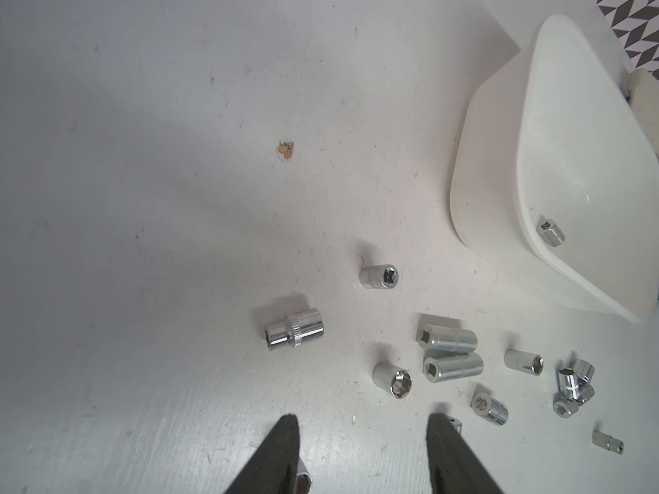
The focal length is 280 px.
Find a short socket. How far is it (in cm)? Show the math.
Position in the image: (377, 276)
Opposite edges: (359, 276), (399, 276)
Span in pixels = 399 - 359 = 40 px
Real span ~ 2.5 cm
Depth = focal length * real span / span in pixels = 280 * 2.5 / 40 = 17.5 cm
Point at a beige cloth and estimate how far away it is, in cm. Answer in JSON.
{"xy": [657, 110], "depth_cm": 40.1}
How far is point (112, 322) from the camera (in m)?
0.122
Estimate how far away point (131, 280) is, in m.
0.126
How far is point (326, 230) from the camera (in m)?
0.173
